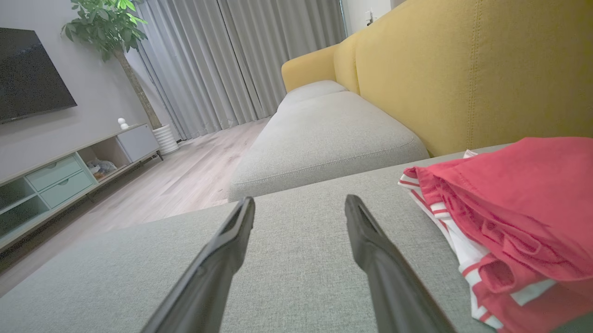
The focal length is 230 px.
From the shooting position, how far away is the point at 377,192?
32.2 centimetres

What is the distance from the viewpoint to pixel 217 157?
88.67 inches

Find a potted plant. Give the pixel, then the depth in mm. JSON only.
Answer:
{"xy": [111, 32], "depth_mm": 2486}

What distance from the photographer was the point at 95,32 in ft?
7.88

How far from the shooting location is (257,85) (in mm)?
3420

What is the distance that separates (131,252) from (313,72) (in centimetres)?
266.4

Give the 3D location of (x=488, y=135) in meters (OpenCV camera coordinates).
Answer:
(0.399, -0.103, 0.462)

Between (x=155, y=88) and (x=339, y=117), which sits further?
(x=155, y=88)

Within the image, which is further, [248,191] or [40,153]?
[40,153]

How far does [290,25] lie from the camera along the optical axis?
9.981 feet

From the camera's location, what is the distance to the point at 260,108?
3.56 m

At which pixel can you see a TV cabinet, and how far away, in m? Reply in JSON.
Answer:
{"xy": [65, 175], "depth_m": 1.745}

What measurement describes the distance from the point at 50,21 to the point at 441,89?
11.492 feet

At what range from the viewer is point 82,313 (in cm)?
26.4

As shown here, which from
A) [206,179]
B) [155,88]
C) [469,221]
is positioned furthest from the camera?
[155,88]

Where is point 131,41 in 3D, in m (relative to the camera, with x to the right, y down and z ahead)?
(-1.904, -1.663, 2.547)

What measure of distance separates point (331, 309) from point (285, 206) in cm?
19.0

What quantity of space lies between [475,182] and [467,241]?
48 millimetres

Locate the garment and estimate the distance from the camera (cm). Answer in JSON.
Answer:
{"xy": [519, 222], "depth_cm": 14.0}

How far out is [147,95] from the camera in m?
3.22
